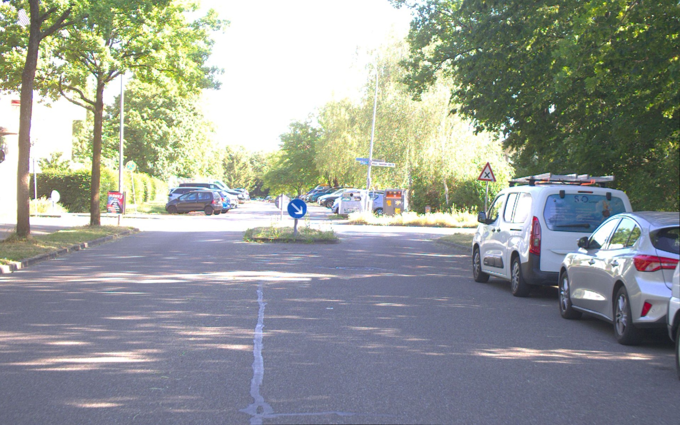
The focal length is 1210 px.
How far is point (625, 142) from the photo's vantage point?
25011mm

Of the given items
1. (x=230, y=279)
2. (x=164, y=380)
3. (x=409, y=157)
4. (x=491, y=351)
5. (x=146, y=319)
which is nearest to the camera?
(x=164, y=380)

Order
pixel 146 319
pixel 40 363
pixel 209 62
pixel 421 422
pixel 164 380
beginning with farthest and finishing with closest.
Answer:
pixel 209 62 → pixel 146 319 → pixel 40 363 → pixel 164 380 → pixel 421 422

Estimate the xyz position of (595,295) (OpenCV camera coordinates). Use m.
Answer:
(3.13, 1.05, 14.70)

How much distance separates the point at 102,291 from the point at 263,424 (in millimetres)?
11120

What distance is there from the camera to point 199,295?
1806cm

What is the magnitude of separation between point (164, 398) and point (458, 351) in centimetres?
393

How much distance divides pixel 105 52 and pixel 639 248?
3111 cm

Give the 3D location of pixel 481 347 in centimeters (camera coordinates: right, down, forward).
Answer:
(148, 142, 1250)

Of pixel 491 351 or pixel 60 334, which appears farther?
pixel 60 334

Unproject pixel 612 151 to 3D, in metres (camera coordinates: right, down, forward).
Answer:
(5.56, -1.15, 24.57)

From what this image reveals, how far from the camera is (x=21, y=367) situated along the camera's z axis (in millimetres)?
10759

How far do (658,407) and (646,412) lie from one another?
1.16 ft

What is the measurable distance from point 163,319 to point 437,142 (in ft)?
178

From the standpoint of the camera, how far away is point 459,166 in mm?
67694

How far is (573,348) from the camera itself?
12.8 meters

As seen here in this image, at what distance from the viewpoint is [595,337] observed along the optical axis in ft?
45.5

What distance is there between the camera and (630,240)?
13.8 m

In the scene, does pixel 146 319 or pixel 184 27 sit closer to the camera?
pixel 146 319

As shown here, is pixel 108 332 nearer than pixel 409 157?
Yes

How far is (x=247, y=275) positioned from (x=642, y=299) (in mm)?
10666

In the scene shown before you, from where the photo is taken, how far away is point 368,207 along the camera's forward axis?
69.2 m

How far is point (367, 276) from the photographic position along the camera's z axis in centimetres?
2242
